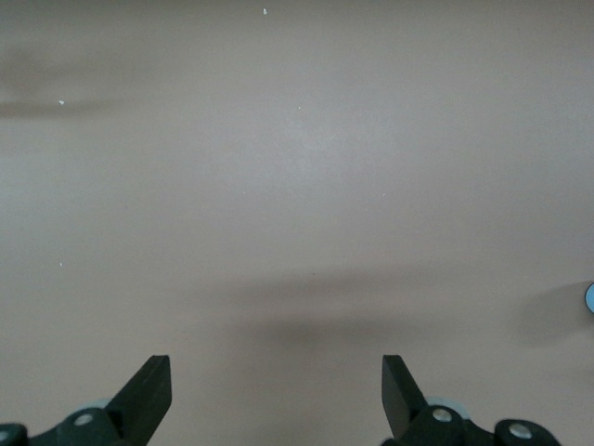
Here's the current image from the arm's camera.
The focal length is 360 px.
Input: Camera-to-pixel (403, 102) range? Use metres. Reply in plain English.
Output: Relative to the camera, pixel (403, 102) sits at a depth of 0.508 metres.
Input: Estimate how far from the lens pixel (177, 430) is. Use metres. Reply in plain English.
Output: Looking through the camera, pixel (177, 430) is about 0.575 metres away.
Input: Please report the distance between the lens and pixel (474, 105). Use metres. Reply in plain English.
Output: The picture puts pixel (474, 105) at a depth of 0.504 metres.
